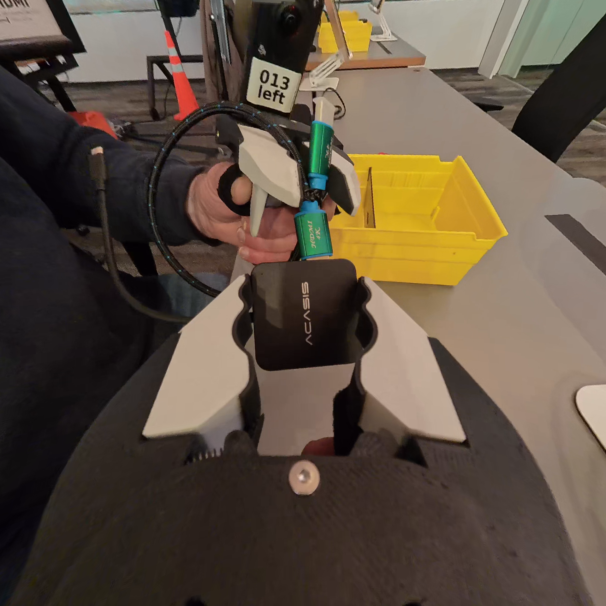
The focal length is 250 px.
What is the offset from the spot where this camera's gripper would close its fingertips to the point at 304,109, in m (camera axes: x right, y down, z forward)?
(0.005, -0.641, 0.708)

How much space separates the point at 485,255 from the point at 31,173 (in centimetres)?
63.5

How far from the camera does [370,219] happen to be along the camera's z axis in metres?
0.40

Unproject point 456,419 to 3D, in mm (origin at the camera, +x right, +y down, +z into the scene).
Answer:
(39, 30, 64)

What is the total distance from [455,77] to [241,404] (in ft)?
17.96

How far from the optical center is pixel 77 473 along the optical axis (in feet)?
0.17

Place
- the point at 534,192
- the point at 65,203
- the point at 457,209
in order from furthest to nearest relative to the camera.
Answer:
the point at 534,192
the point at 457,209
the point at 65,203

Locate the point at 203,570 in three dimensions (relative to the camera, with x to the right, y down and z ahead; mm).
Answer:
(-15, 41, 39)

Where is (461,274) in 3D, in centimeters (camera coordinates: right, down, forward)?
(22.1, -4.0, 35.4)

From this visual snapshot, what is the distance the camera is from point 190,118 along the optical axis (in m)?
0.16

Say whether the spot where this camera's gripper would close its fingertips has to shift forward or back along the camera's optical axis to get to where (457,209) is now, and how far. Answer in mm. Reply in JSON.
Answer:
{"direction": "forward", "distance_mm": 250}

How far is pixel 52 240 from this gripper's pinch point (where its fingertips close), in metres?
0.27

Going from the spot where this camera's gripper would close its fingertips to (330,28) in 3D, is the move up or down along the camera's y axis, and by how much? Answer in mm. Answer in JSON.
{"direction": "up", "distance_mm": 1425}

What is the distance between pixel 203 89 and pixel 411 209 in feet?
15.17

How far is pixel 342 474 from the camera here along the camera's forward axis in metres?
0.05

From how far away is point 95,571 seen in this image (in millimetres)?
39

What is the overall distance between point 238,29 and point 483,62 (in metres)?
4.34

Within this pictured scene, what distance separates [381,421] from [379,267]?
1.047 ft

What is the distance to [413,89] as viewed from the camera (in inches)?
42.44

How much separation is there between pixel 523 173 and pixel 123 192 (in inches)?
31.57

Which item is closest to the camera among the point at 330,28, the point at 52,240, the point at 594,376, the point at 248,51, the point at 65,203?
the point at 248,51

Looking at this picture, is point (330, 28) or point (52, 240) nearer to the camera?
point (52, 240)

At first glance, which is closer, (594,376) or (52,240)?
(52,240)

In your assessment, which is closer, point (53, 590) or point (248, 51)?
point (53, 590)

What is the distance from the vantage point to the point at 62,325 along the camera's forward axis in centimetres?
23.0

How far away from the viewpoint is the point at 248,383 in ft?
0.24

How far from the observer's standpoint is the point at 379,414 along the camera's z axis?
0.220 ft
